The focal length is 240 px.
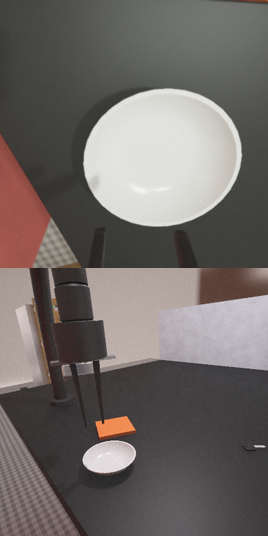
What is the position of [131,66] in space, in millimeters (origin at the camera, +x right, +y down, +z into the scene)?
(-2, -45, 164)

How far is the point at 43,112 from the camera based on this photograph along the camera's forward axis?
174 mm

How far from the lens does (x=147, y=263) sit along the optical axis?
0.780 ft

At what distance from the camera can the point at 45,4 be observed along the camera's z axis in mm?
147

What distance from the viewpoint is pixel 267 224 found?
0.224 metres

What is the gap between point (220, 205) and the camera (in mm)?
214

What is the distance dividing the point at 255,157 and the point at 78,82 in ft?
0.483

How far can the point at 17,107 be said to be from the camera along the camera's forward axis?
17.1 centimetres

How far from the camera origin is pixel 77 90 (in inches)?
6.65

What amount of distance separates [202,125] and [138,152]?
1.98 inches

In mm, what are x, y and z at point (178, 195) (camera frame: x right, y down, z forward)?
(35, 49, 196)

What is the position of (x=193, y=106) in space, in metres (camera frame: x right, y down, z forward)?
(0.038, -0.018, 0.162)

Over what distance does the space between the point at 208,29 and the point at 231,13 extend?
0.60 inches

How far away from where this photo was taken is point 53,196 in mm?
203

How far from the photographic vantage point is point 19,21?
15.0 centimetres
